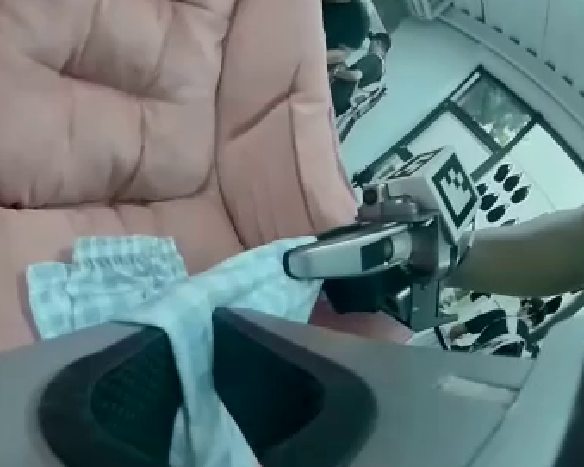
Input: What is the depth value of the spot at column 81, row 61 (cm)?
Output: ~16.9 centimetres.
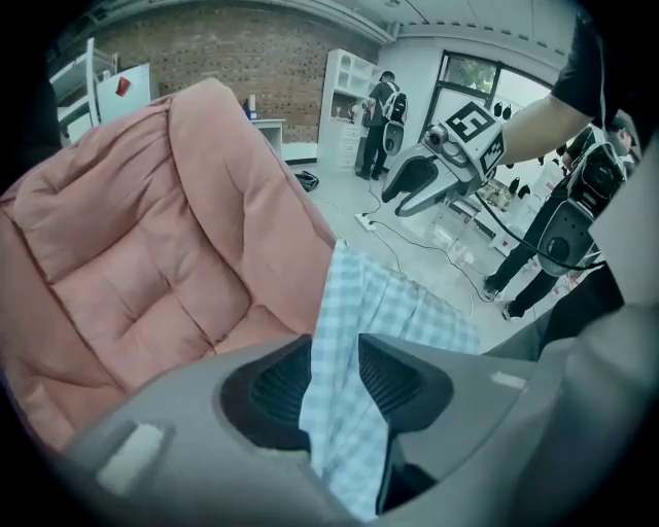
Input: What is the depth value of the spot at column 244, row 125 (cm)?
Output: ~20.1 centimetres.
